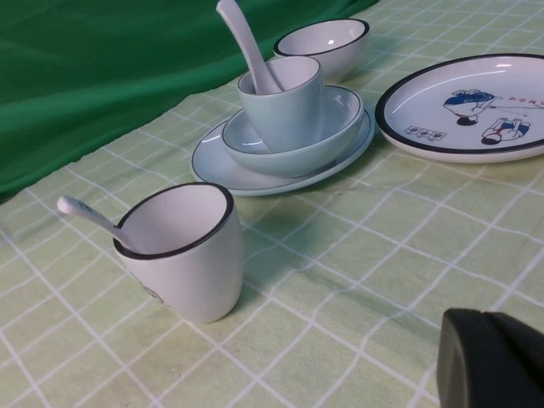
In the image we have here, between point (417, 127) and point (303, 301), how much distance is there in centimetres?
22.4

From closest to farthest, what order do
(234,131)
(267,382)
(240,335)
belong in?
(267,382), (240,335), (234,131)

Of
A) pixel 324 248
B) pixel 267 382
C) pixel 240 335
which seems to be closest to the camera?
pixel 267 382

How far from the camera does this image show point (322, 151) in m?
0.405

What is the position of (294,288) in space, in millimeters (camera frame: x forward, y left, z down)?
(349, -16, 58)

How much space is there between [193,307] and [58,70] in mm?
382

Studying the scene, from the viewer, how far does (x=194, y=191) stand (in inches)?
13.65

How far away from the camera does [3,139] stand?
1.830ft

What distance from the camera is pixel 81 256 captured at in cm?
44.6

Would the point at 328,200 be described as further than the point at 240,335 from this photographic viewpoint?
Yes

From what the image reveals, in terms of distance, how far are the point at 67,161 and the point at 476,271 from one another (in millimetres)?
466

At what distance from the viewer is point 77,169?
58.5cm

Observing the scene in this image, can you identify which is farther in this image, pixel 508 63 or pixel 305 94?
pixel 508 63

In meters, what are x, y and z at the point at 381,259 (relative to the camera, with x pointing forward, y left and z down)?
(0.352, -0.076, 0.039)

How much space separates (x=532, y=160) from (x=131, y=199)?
35.7cm

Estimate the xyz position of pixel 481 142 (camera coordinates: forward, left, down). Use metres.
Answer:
(0.429, -0.177, -0.052)

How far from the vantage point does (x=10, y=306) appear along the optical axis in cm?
41.5

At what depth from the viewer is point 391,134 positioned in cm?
44.4

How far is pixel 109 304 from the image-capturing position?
1.265 feet

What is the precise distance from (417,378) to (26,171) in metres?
0.481

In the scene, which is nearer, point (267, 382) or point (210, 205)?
point (267, 382)

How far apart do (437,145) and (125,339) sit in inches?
11.64

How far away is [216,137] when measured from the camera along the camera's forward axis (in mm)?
529
